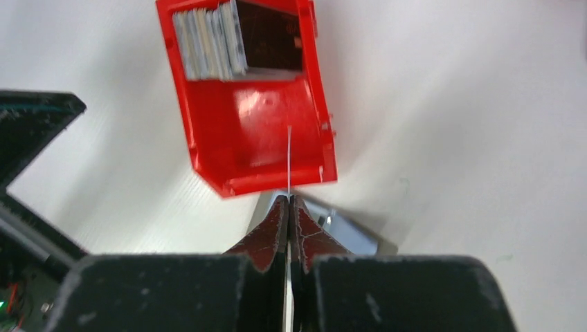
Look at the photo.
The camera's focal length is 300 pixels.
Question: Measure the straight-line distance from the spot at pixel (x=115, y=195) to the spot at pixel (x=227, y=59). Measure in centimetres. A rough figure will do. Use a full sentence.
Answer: Taking depth into account, the spot at pixel (x=115, y=195) and the spot at pixel (x=227, y=59) are 23 centimetres apart.

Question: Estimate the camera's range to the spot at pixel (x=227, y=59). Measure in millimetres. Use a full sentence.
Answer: Seen from the camera, the spot at pixel (x=227, y=59) lies at a depth of 240 millimetres.

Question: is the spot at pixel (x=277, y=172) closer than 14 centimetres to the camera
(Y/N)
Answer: N

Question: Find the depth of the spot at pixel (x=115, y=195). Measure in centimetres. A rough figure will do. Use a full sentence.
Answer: The z-distance from the camera to the spot at pixel (x=115, y=195) is 35 centimetres.

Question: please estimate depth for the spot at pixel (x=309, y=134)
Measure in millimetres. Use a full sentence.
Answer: The z-distance from the camera to the spot at pixel (x=309, y=134) is 316 millimetres.

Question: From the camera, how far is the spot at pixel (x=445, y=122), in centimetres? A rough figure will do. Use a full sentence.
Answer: The camera is separated from the spot at pixel (x=445, y=122) by 30 centimetres.

